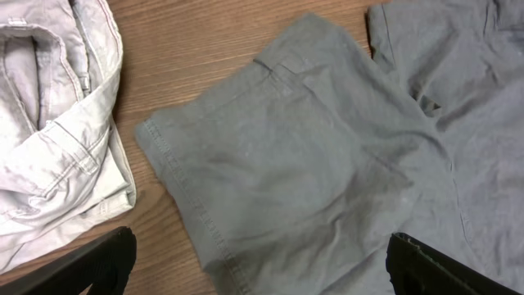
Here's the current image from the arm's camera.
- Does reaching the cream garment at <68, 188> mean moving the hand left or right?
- left
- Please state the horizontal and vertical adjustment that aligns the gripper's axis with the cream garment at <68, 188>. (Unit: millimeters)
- left 165 mm, down 58 mm
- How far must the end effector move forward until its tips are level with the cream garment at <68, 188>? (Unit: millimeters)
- 115 mm
